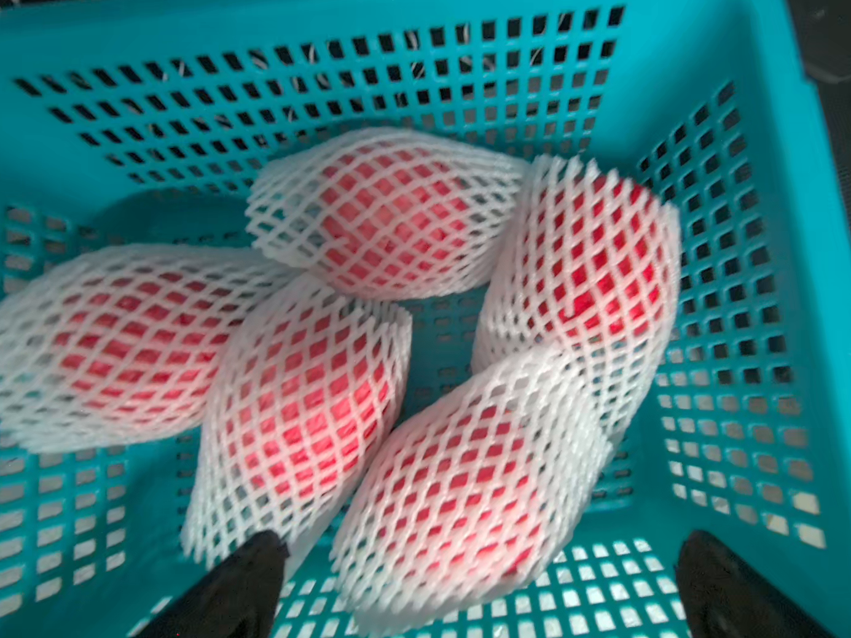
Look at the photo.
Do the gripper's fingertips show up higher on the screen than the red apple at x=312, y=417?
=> no
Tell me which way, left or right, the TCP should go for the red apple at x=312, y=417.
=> left
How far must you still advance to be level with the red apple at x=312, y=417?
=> 7.2 cm
